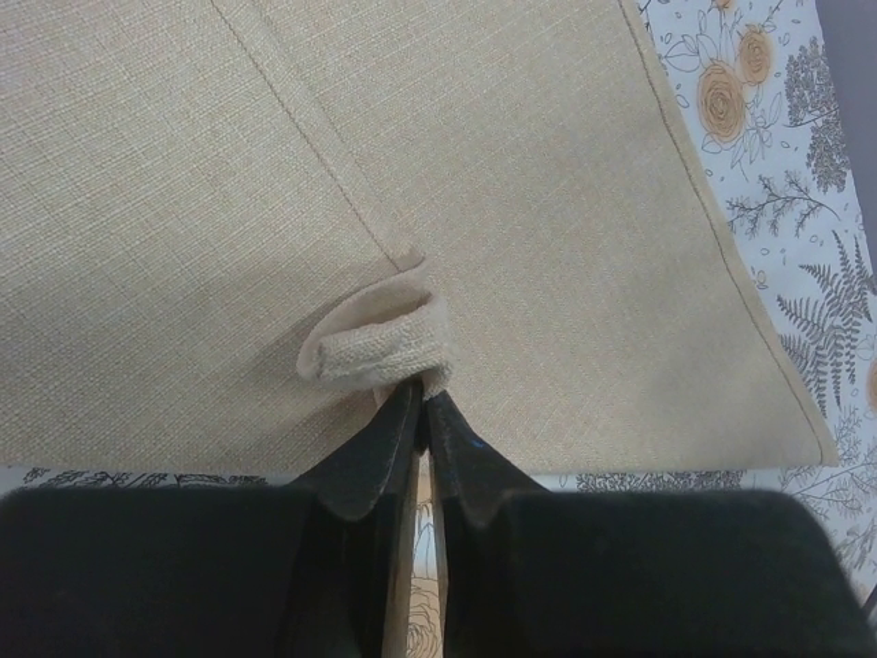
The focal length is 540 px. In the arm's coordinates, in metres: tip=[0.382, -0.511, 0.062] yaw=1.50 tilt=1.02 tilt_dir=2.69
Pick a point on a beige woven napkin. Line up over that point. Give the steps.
Beige woven napkin: pixel (224, 165)
Where the gripper would land: (422, 399)
Error right in the image ≈ -0.049 m
Error up in the image ≈ 0.066 m
Image right, in the arm's axes = (cos(yaw), sin(yaw)) = (cos(1.50), sin(1.50)) = (0.071, 0.997)
Image up, in the arm's axes = (-sin(yaw), cos(yaw)) = (-0.997, 0.071)
Move = error right × image right + error up × image up = -0.049 × (0.071, 0.997) + 0.066 × (-0.997, 0.071) = (-0.069, -0.044) m
Target = tip + move = (0.382, -0.511) + (-0.069, -0.044) = (0.313, -0.555) m
Distance to move = √((-0.069)² + (-0.044)²) = 0.082 m
Lined up before moving (within 0.02 m)? 0.082 ≥ 0.02, so no
